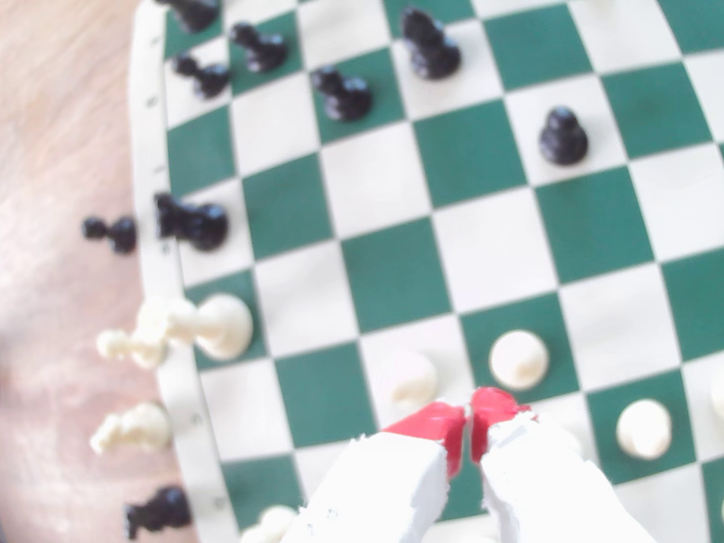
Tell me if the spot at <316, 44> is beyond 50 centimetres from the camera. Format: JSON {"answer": false}
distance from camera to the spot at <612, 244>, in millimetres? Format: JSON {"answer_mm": 199}
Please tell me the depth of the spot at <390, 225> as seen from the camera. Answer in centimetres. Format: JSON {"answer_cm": 22.7}
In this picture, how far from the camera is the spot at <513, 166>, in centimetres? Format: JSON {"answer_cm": 21.4}
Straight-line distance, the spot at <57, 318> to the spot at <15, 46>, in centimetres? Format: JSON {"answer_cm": 21.3}
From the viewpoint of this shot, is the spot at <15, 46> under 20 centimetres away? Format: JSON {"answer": false}
